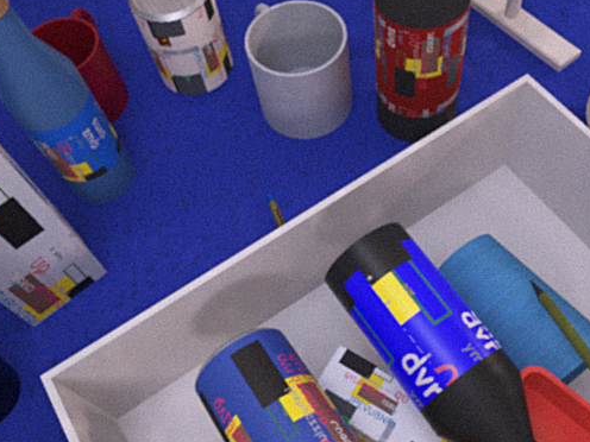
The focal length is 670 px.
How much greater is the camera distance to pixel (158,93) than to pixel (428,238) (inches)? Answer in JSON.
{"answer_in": 4.7}

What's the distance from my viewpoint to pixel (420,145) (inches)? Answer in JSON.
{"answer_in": 18.9}

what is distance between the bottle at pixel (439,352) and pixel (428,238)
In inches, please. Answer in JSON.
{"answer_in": 8.0}

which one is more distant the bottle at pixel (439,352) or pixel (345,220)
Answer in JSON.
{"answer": "pixel (345,220)"}

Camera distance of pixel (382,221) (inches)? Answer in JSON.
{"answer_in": 21.2}

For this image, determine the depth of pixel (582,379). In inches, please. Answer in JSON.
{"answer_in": 19.7}

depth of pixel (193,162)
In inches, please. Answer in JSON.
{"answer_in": 25.4}

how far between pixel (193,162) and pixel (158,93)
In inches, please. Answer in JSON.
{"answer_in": 3.8}

